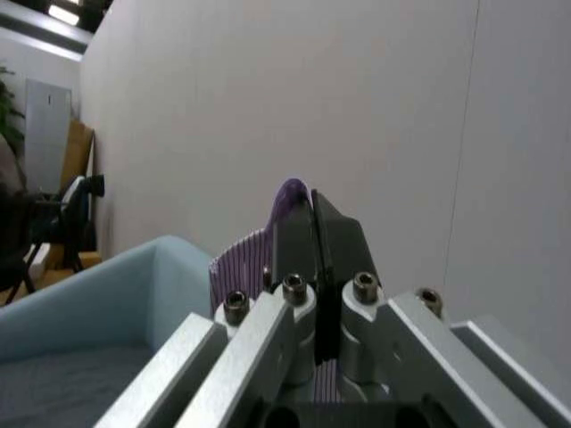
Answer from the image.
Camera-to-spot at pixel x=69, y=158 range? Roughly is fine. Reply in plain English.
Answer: I'd say 2.7 m.
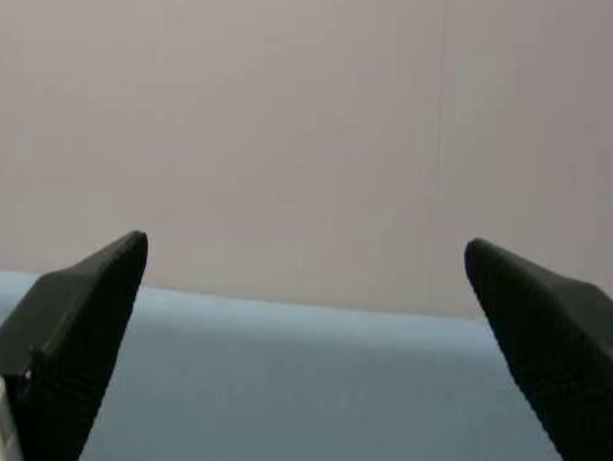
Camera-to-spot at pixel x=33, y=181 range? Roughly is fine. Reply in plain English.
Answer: I'd say 0.9 m.
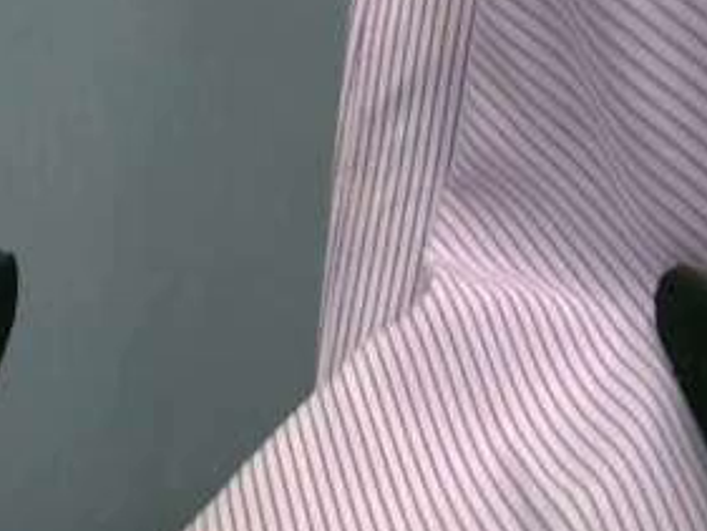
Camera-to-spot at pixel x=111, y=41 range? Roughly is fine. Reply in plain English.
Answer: I'd say 0.5 m.
